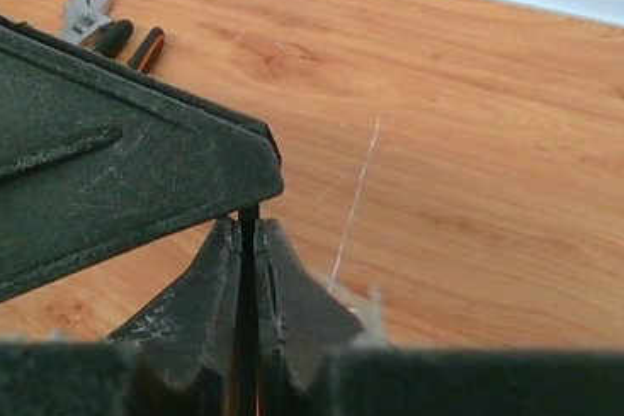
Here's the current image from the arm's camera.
Compute the distance along the gripper's forward axis from the finger tips to the white scratch at pixel 373,143.
[1] 0.140 metres [2] 0.445 metres [3] 0.249 metres [4] 0.078 metres
3
What lateral correction lines the TCP up with the white scratch at pixel 373,143?
[1] left by 0.098 metres [2] right by 0.098 metres
2
